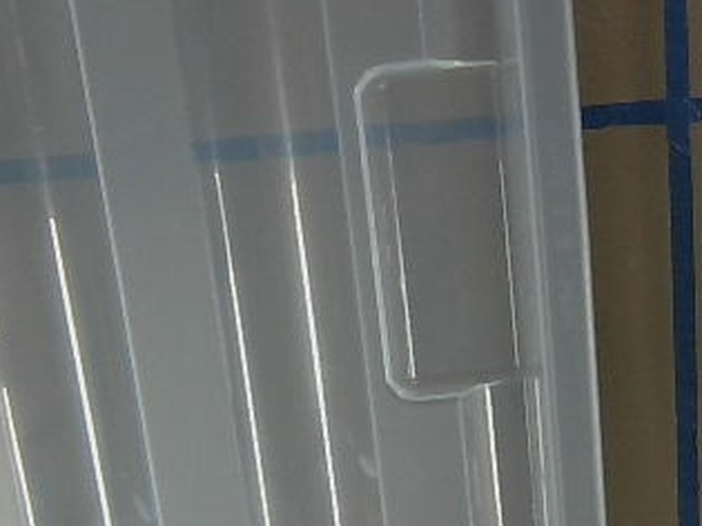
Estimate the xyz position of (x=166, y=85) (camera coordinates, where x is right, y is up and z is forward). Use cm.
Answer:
(-7.6, 7.3, 44.6)

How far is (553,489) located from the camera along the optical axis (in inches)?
12.30

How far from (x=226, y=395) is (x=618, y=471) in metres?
0.182

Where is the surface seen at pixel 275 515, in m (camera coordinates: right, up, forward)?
(-0.034, -0.113, 0.460)

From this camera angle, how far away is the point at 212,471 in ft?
1.510

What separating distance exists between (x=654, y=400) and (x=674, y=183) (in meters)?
0.097

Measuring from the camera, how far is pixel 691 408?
0.459 m

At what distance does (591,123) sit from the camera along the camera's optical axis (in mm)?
442

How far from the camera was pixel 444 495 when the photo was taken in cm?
44.3

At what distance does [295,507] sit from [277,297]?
0.311ft

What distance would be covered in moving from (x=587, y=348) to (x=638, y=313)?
6.93 inches

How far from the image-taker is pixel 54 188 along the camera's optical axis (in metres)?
0.455

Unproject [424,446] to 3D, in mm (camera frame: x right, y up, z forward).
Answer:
(32, -79, 441)

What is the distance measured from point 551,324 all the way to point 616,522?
0.740 feet

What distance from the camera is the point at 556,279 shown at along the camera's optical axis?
296mm

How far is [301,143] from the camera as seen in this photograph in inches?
17.29

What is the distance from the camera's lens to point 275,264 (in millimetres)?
448
